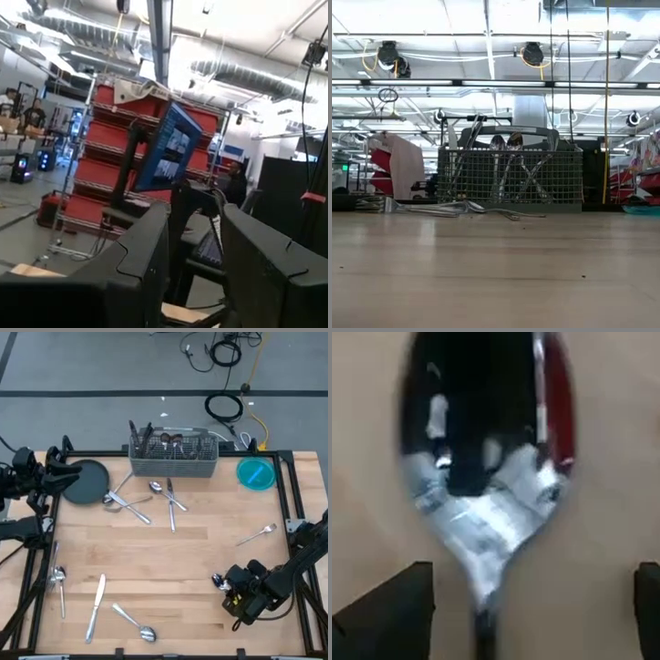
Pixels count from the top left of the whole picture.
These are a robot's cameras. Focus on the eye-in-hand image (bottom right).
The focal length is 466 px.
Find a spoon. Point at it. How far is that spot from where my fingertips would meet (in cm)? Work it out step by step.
Where the fingertips would meet: pixel (537, 576), depth ~ 10.9 cm
Spoon: pixel (489, 423), depth ~ 10.2 cm
Ahead = object depth - fingertip depth = 10.2 - 10.9 = -0.7 cm
Right of the fingertips ~ -1.1 cm
Down from the fingertips ~ -3.5 cm
Distance = sqrt(ahead**2 + right**2 + down**2) = sqrt((-0.7)**2 + (-1.1)**2 + (-3.5)**2) = 3.7 cm
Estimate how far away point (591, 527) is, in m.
0.111
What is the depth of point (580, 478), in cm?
11.2
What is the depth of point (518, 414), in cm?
10.2
